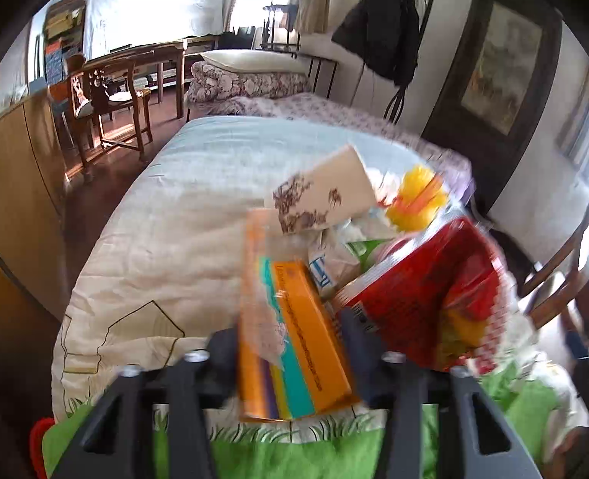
Work out how far the orange box is from the camera's viewpoint. Reply in plain English. Answer: About 93 millimeters.
From the camera, how far is the spot at pixel column 437, row 292? Reply in plain English. Answer: I'd estimate 95 millimeters.
Where in the image do you see the bed, and how far from the camera (in millimetres)? Answer: column 162, row 229, 171 millimeters
How much further from the lens than the spot at pixel column 322, row 399 is the spot at pixel column 421, row 163? Reply in plain English. Answer: Around 318 millimeters deeper.
